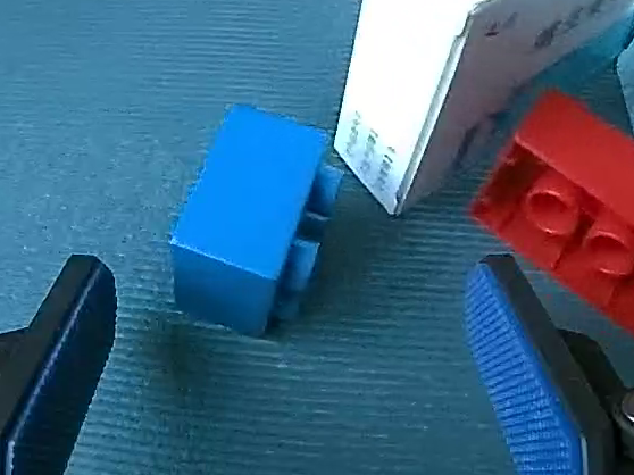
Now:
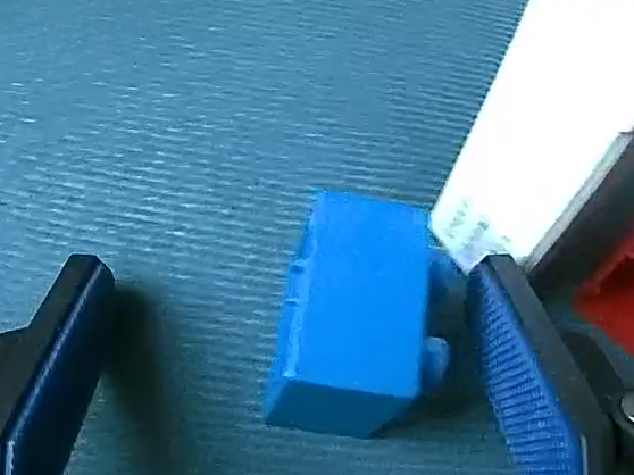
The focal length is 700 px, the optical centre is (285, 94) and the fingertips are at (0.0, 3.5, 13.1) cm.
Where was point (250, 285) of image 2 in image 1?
[170, 206]
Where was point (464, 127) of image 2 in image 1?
[349, 55]
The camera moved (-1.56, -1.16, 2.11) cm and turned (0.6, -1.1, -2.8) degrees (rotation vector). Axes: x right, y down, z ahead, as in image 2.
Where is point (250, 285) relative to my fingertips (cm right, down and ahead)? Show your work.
Same point in image 1: (170, 206)
Lens distortion: small
Corrected for the turn = (170, 206) rotated by (-0.6, 1.1, 2.8) degrees = (178, 208)
Shift in y = 208 − 285 = -77 px
Pixels from centre = 208 − 94 = 114 px
Depth = (focal length × move down − pixels from centre × move ahead) ÷ shift = (700 × (-1.16) − 114 × 2.11) ÷ (-77) = (-812 − 240.54) ÷ (-77) = -1052.54 ÷ (-77) = 13.7 cm
Right of the camera = (x − centre x) × depth ÷ focal length = (250 − 285) × 13.7 ÷ 700 = -0.7 cm
Down from the camera = (y − centre y) × depth ÷ focal length = (285 − 94) × 13.7 ÷ 700 = 3.7 cm
From the fingertips = (right, down, depth) − fingertips = (-0.7, 3.7, 13.7) − (0.0, 3.5, 13.1) = (-0.7, 0.2, 0.6) cm
Between the fingers? yes
